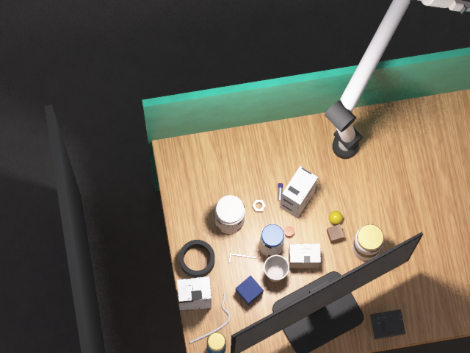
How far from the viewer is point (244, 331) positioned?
14.212 ft

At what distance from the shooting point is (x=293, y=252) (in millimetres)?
4751

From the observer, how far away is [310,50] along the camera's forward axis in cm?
561.6

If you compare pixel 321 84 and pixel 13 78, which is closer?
pixel 321 84

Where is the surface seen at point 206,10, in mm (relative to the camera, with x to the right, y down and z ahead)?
(-94, -548, 5646)

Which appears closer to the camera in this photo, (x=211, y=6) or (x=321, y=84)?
(x=321, y=84)

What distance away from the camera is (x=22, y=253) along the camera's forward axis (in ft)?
17.84

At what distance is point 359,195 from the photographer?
487.4 cm

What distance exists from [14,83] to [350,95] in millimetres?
1522

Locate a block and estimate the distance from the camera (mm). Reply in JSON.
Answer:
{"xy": [249, 290], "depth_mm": 4746}

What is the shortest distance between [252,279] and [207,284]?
16.1 centimetres

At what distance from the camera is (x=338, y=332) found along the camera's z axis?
4.77 m

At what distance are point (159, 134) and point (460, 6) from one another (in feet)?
3.02

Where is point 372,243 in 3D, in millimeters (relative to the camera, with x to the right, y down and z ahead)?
(379, 185, 4697)

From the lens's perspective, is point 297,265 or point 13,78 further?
point 13,78

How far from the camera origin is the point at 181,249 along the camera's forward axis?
4.78m

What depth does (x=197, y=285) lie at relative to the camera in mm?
4652

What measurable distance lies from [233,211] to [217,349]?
15.19 inches
